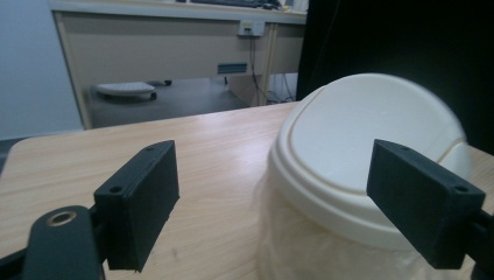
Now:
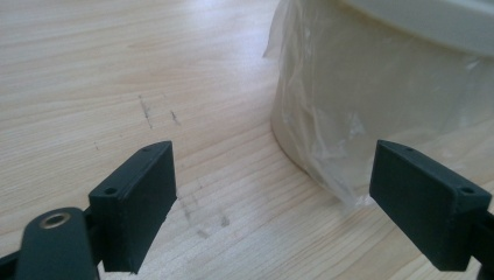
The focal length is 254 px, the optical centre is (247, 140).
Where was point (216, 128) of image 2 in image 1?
[209, 266]
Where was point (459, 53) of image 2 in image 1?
[361, 246]
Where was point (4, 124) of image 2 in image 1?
hidden
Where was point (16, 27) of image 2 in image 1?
[62, 168]
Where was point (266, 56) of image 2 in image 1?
[255, 194]
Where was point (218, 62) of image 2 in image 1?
[216, 200]
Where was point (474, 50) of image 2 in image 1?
[369, 247]
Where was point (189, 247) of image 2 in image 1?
out of view
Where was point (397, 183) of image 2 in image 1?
on the gripper
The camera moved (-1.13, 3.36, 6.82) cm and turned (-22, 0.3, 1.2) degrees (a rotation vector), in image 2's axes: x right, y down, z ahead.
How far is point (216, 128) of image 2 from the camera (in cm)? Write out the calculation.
In image 1: (209, 266)
Lens distortion: small
With the camera's turn undone = (209, 266) rotated by (22, -0.3, -1.2) degrees = (213, 160)
Disparity in y = 160 - 128 = 32 px
Pixels from centre = 160 - 140 = 20 px
Depth = (focal length * move down - pixels from centre * move ahead) / disparity = (254 * 3.36 - 20 * 6.82) / 32 = (853.44 - 136.4) / 32 = 717.04 / 32 = 22.4 cm
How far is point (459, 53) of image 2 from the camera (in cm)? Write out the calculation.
In image 1: (361, 246)
Lens distortion: small
With the camera's turn undone = (361, 246) rotated by (22, -0.3, -1.2) degrees = (352, 141)
Disparity in x = 352 - 459 = -107 px
Pixels from centre = 352 - 247 = 105 px
Depth = (focal length * move right - pixels from centre * move ahead) / disparity = (254 * (-1.13) - 105 * 6.82) / (-107) = (-287.02 - 716.1) / (-107) = -1003.12 / (-107) = 9.4 cm
